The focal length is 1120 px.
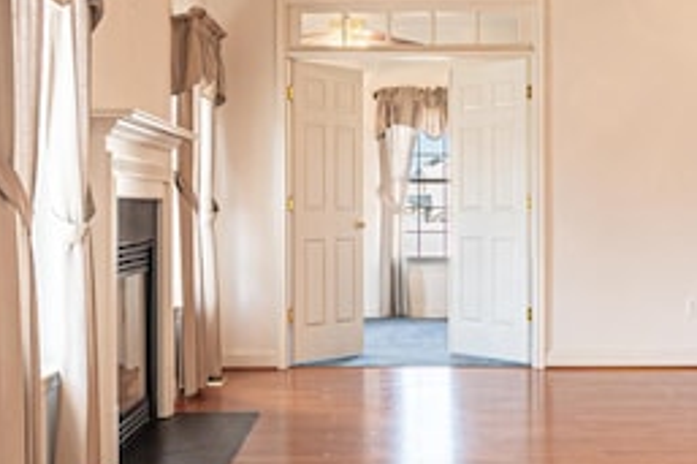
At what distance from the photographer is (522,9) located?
284 inches

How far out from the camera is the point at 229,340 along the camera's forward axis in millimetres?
7289

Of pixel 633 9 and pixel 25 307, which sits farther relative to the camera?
pixel 633 9

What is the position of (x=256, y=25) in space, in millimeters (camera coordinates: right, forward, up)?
(-595, 7229, 1336)

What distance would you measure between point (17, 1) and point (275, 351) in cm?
433

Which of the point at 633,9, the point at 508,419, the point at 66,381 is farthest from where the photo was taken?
the point at 633,9

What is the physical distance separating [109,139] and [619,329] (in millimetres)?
4003

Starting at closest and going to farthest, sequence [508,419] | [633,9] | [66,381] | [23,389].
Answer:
[23,389] < [66,381] < [508,419] < [633,9]

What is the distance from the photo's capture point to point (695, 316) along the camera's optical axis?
7.17m

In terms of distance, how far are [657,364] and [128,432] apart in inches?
144

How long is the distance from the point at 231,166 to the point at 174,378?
1.77 meters

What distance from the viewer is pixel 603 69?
7157mm

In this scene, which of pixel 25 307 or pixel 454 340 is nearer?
pixel 25 307

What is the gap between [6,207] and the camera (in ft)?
10.3

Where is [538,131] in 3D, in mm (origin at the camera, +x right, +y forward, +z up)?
(1225, 7166, 649)

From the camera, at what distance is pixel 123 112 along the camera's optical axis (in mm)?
4302

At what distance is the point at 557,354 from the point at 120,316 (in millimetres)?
3291

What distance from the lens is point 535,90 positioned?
7.18m

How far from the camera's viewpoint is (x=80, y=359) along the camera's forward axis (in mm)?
3837

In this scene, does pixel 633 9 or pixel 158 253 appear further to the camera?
pixel 633 9

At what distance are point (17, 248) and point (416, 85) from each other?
26.4 feet

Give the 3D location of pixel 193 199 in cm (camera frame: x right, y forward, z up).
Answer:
(-86, 625, 18)

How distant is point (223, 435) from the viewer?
516cm
